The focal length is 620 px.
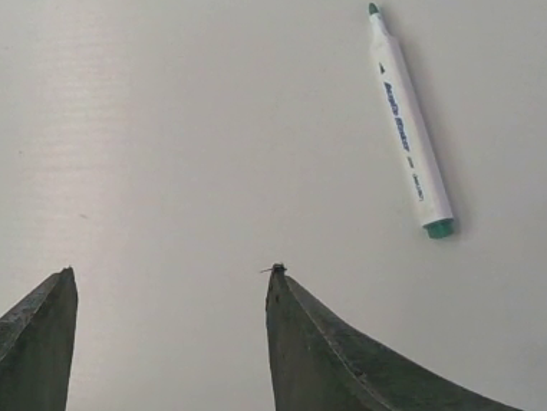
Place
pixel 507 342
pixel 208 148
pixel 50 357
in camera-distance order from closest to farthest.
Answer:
1. pixel 50 357
2. pixel 507 342
3. pixel 208 148

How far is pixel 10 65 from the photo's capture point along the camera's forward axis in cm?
31.3

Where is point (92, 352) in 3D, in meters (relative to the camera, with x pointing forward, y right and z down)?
(0.287, -0.087, 0.071)

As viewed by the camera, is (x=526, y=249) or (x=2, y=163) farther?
(x=2, y=163)

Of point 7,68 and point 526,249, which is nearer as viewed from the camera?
point 526,249

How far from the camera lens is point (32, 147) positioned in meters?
0.305

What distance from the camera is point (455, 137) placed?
29.0 cm

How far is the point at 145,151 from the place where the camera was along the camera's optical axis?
0.300 m

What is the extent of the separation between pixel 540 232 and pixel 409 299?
0.061m

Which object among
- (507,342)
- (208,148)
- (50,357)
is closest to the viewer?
(50,357)

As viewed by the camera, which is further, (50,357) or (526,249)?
(526,249)

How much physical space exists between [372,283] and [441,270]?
29 mm

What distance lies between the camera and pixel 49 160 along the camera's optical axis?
303 millimetres

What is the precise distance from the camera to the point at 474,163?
11.32 inches

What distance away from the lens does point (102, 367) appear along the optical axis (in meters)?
0.285

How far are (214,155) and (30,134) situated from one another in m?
0.098

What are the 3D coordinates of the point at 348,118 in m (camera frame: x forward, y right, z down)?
(0.295, 0.033, -0.040)

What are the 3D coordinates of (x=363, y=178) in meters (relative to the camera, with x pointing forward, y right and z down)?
(0.290, 0.040, -0.012)

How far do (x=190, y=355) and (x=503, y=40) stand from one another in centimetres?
20.0

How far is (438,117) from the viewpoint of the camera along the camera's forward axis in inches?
11.49

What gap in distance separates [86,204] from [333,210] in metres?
0.119

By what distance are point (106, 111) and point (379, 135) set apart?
13.2cm

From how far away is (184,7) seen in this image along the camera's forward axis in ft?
1.014
